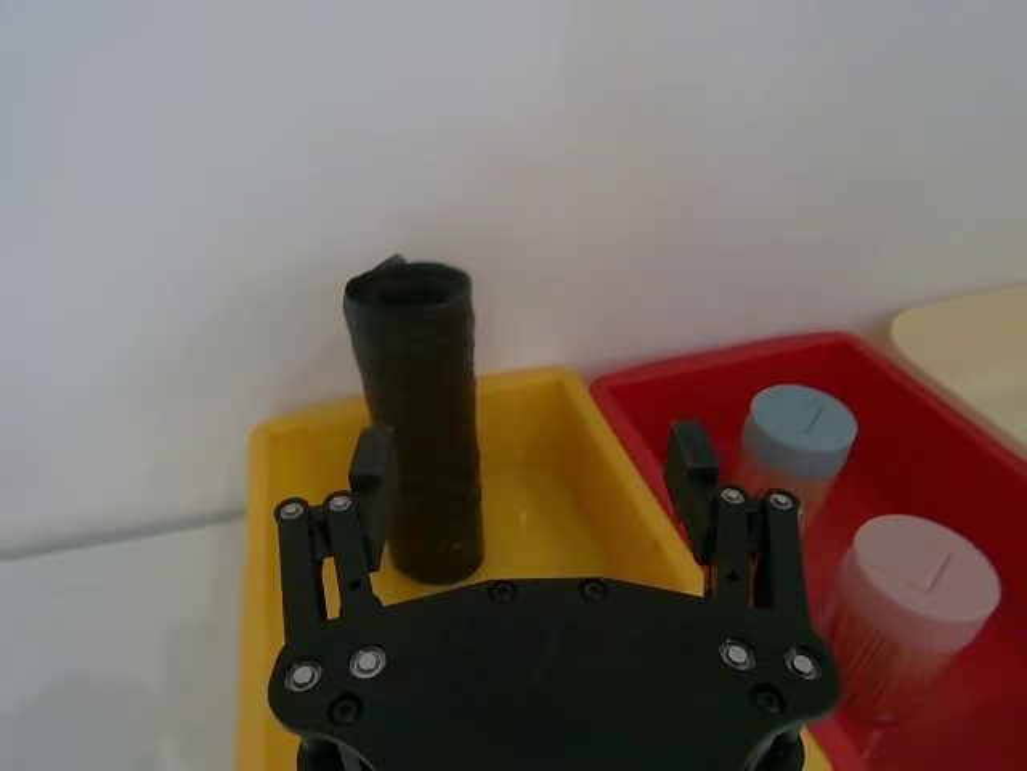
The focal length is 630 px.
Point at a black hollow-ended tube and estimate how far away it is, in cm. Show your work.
Location: (421, 418)
Opposite edges: (371, 422), (475, 417)
Size in pixels = √((475 − 371)² + (422 − 417)²) = 104 px
Real size ≈ 4.6 cm
Distance = focal length × real size / size in pixels = 630 × 4.6 / 104 = 27.9 cm
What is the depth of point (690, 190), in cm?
32.7
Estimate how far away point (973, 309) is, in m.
0.443
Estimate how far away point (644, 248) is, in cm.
33.8
